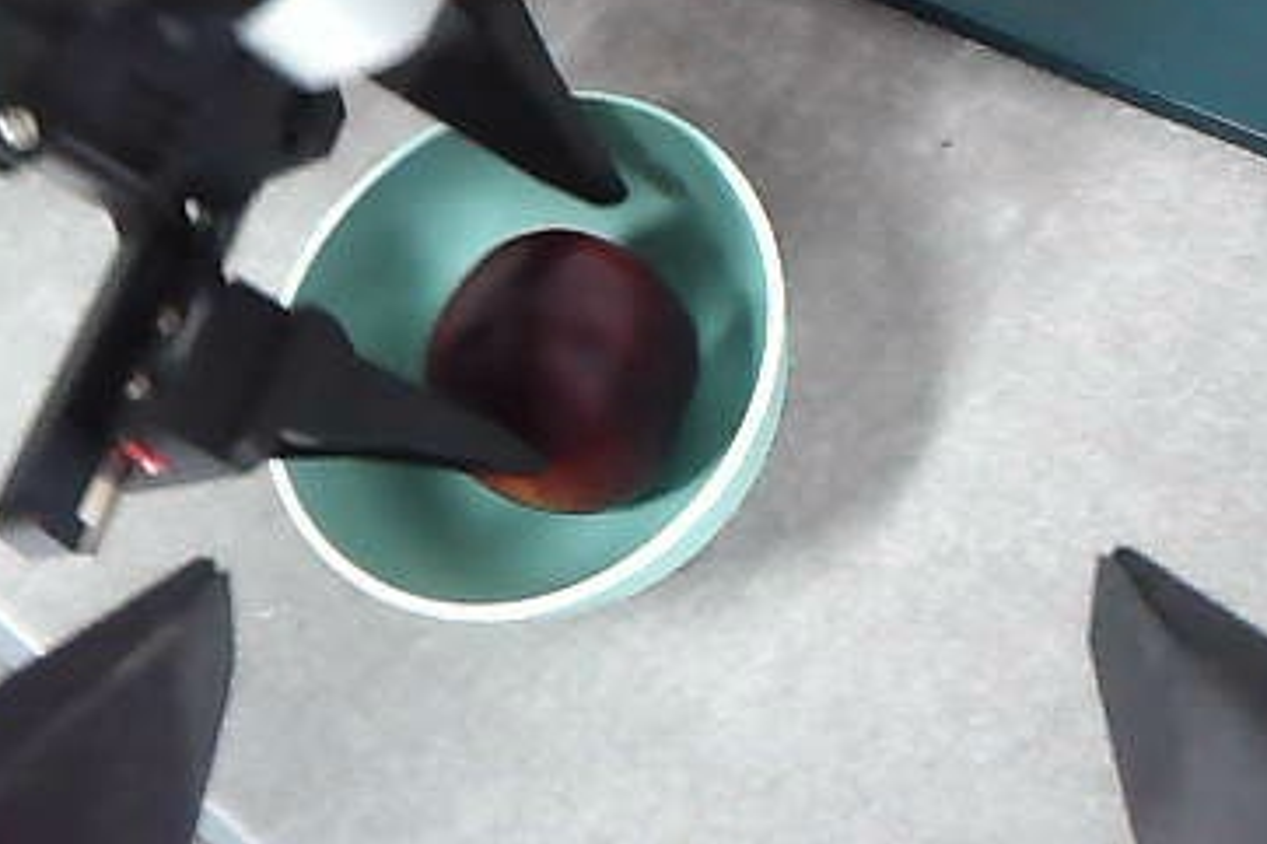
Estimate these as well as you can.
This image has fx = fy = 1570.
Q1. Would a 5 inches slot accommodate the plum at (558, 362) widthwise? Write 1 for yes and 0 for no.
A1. 1

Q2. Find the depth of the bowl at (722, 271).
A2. ~14.3 inches

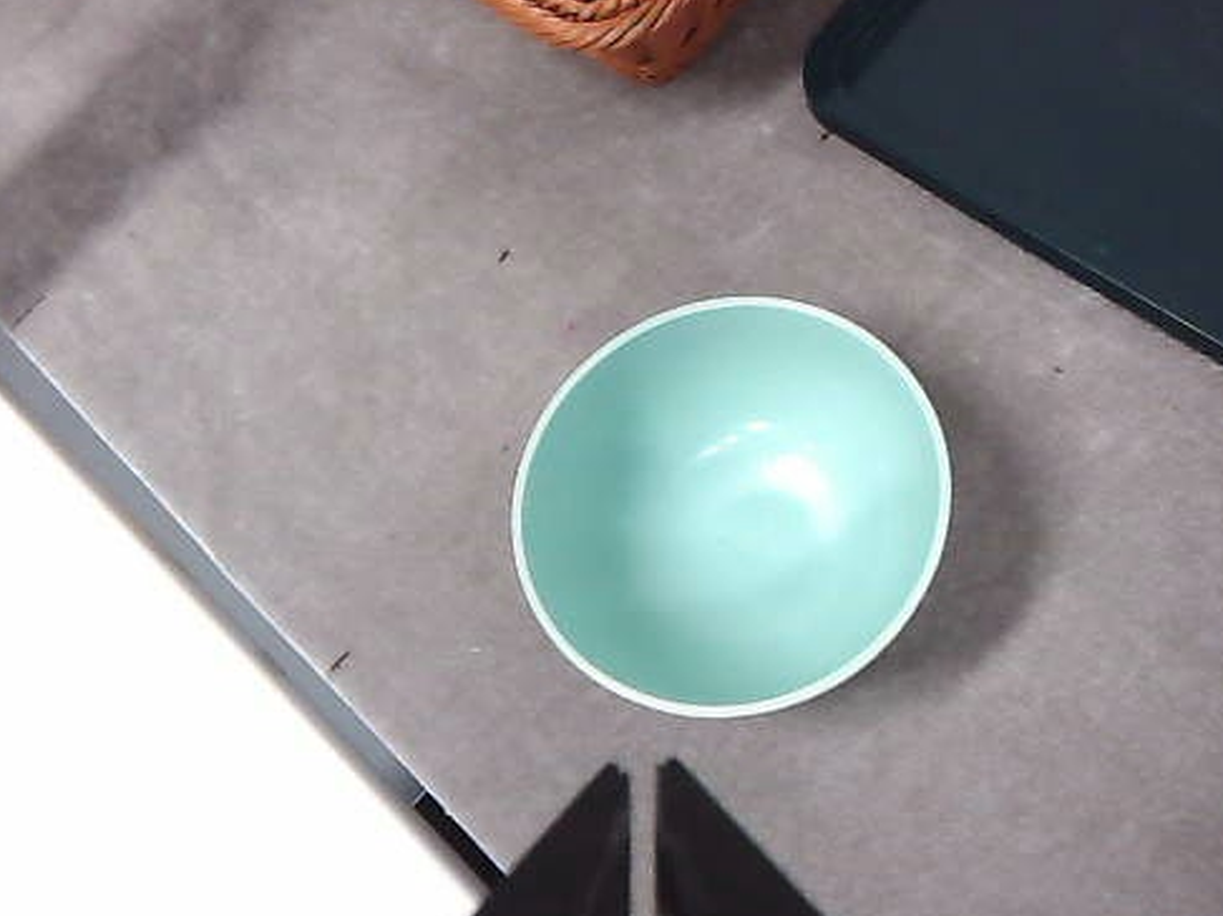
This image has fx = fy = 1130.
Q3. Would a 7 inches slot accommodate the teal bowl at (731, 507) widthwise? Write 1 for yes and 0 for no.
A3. 1

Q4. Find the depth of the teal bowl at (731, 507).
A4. ~14.1 inches

